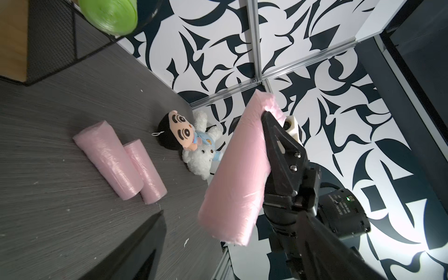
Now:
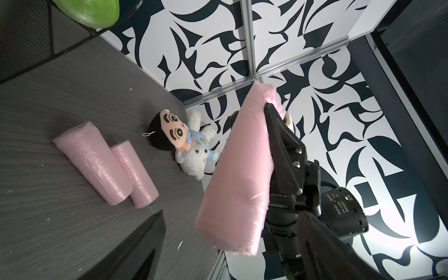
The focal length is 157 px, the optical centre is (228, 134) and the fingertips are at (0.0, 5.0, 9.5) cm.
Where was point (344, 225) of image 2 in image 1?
[345, 226]
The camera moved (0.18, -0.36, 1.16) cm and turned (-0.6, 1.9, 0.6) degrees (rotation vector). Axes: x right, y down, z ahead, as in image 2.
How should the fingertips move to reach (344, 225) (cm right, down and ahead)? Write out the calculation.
Same point in image 1: (345, 226)
Lens distortion: small
With the camera's turn undone = (345, 226) rotated by (0.6, -1.9, -0.6) degrees = (337, 221)
Disparity in x = 337 - 344 = -7 px, too small to triangulate
Depth by eye ~ 18.9 cm
Right of the camera ~ 14.0 cm
Down from the camera ~ 10.4 cm
Offset = (right, down, depth) - fingertips = (14.0, 10.4, 18.9) - (0.0, 5.0, 9.5) = (14.0, 5.4, 9.4) cm
Is that point where the fingertips would close? no
